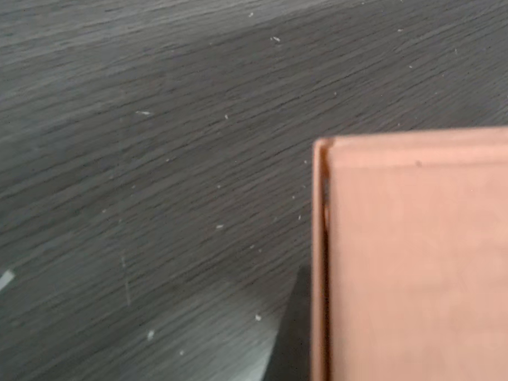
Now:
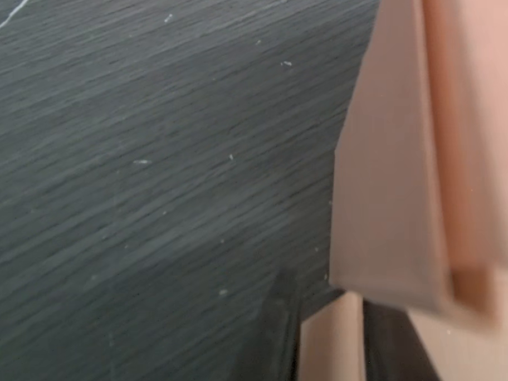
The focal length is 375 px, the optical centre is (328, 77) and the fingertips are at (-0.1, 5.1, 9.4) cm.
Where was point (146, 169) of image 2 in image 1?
[148, 120]
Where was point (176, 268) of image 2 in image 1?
[180, 206]
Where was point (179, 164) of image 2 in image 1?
[180, 118]
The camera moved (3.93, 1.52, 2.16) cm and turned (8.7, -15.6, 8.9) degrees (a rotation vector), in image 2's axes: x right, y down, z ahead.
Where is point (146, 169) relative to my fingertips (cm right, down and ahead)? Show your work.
In image 1: (148, 120)
Lens distortion: small
Corrected for the turn = (148, 120) rotated by (-8.7, 15.6, -8.9) degrees = (270, 192)
Parallax in x = 270 − 146 = 124 px
Pixels from centre = 270 − 328 = -58 px
Depth = (focal length × move right − pixels from centre × move ahead) / parallax = (375 × 3.93 − (-58) × 2.16) / 124 = (1473.75 − (-125.28)) / 124 = 1599.03 / 124 = 12.9 cm
Right of the camera ≈ -6.3 cm
Down from the camera ≈ 3.0 cm
Offset = (right, down, depth) − fingertips = (-6.3, 3.0, 12.9) − (-0.1, 5.1, 9.4) = (-6.2, -2.1, 3.5) cm
Between the fingers? no
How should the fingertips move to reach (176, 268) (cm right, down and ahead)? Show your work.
In image 1: (180, 206)
Lens distortion: small
Corrected for the turn = (180, 206) rotated by (-8.7, 15.6, -8.9) degrees = (309, 278)
Parallax in x = 309 − 176 = 133 px
Pixels from centre = 309 − 328 = -19 px
Depth = (focal length × move right − pixels from centre × move ahead) / parallax = (375 × 3.93 − (-19) × 2.16) / 133 = (1473.75 − (-41.04)) / 133 = 1514.79 / 133 = 11.4 cm
Right of the camera ≈ -4.6 cm
Down from the camera ≈ 5.4 cm
Offset = (right, down, depth) − fingertips = (-4.6, 5.4, 11.4) − (-0.1, 5.1, 9.4) = (-4.5, 0.3, 2.0) cm
Between the fingers? no
